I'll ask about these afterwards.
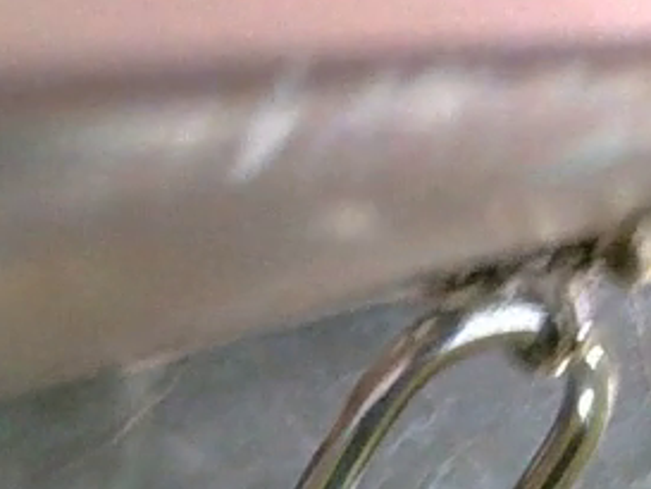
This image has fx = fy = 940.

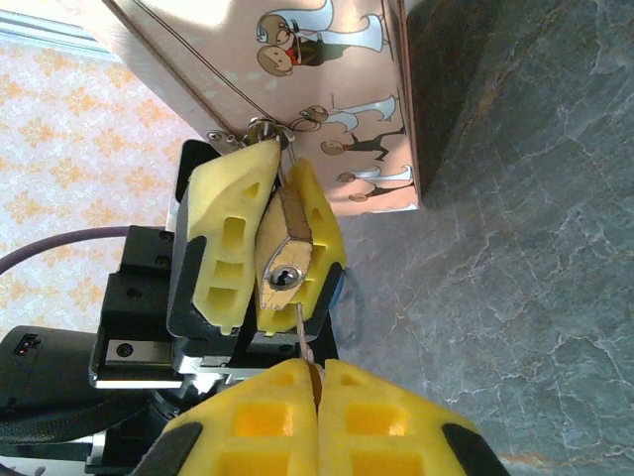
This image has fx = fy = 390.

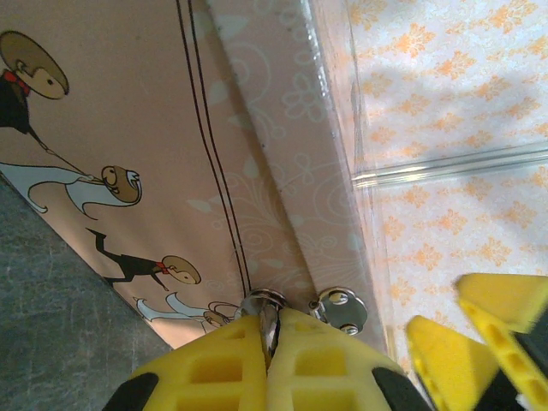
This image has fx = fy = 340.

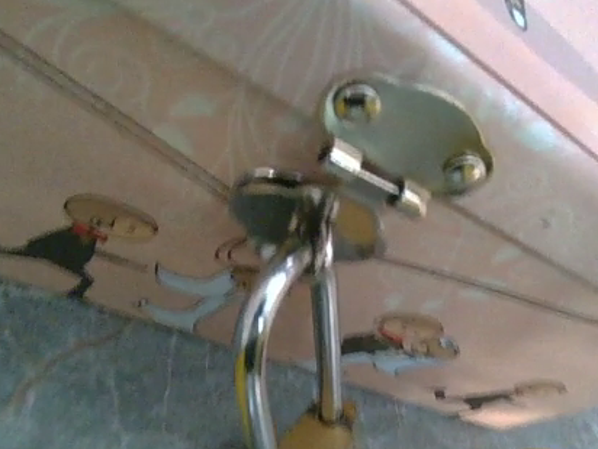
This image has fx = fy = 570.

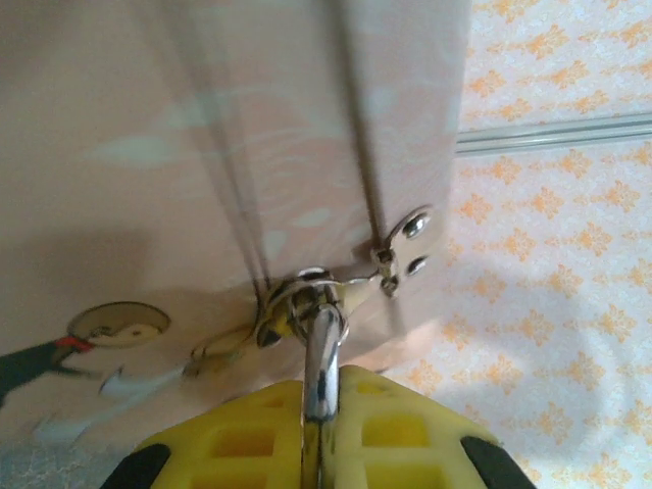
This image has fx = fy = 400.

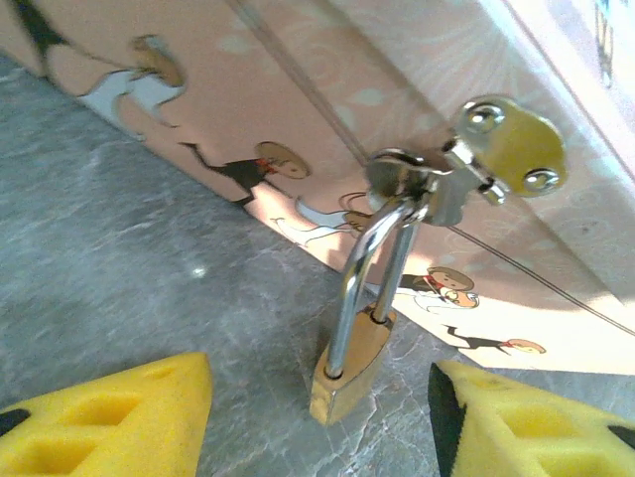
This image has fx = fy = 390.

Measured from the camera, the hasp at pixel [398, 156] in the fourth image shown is 65 mm away.
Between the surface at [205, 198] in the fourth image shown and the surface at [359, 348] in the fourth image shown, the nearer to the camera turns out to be the surface at [205, 198] in the fourth image shown.
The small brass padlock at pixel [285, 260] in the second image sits 112 mm from the camera.
